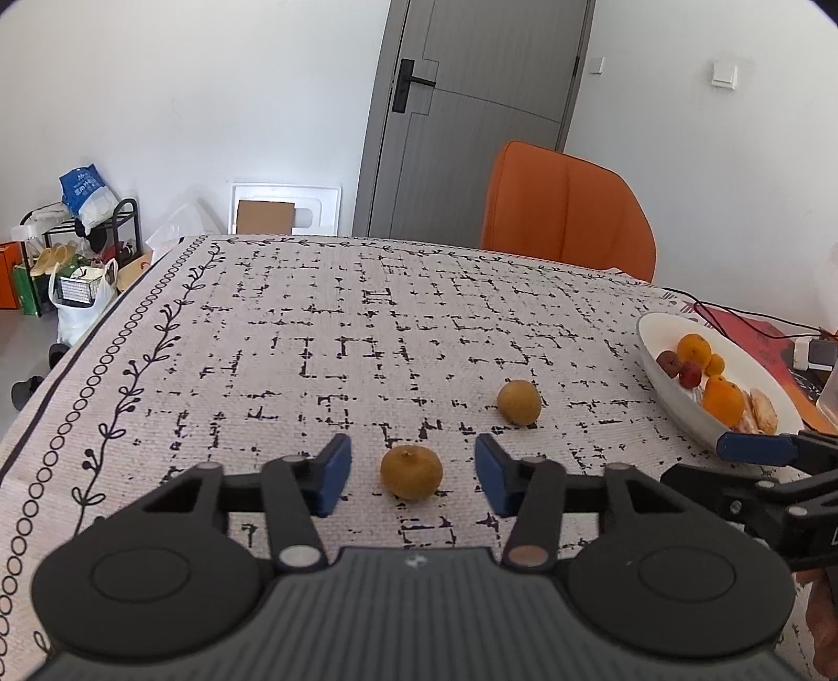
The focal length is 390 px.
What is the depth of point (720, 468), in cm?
21.5
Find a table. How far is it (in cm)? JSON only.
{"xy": [262, 341], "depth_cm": 24.8}
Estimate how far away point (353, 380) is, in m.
0.229
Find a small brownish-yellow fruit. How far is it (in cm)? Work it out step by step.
Pixel: (411, 472)
Edge pixels: (381, 462), (441, 482)
Size in pixels = √((441 - 381)² + (482 - 462)²) = 63 px
Physical size ≈ 2.9 cm
Depth = focal length · physical size / size in pixels = 390 · 2.9 / 63 = 18.0 cm
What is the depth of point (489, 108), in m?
1.401
